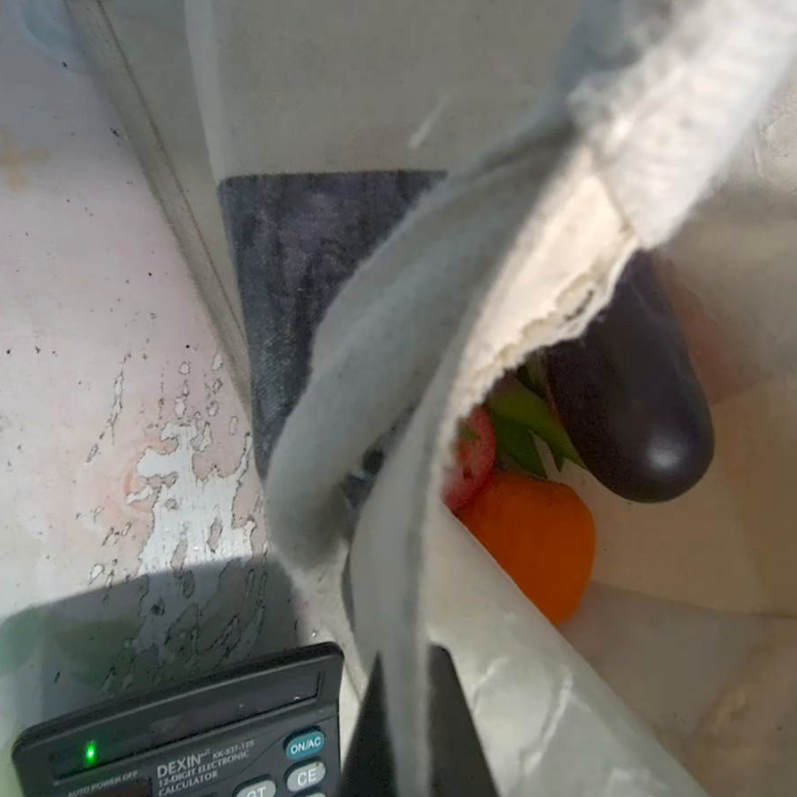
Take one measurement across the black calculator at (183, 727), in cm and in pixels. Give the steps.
True size: about 11.8 cm
Opposite edges: (30, 727), (337, 727)
Size in the image = 337 - 30 = 307 px
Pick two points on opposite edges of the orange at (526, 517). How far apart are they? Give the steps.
True size: about 6.1 cm
Opposite edges: (491, 477), (586, 585)
Size in the image = sqrt((586 - 491)^2 + (585 - 477)^2) = 144 px
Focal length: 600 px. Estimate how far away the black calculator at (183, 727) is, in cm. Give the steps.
Distance = focal length * true size / size in the image = 600 * 11.8 / 307 = 23.1 cm
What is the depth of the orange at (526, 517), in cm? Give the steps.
Distance = focal length * true size / size in the image = 600 * 6.1 / 144 = 25.4 cm
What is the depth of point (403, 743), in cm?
7.0
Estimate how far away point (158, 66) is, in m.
0.26
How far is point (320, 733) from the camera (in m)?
0.26
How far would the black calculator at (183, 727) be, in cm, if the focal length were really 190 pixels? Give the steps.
Distance = focal length * true size / size in the image = 190 * 11.8 / 307 = 7.3 cm
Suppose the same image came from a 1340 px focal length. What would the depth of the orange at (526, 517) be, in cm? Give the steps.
Distance = focal length * true size / size in the image = 1340 * 6.1 / 144 = 56.8 cm
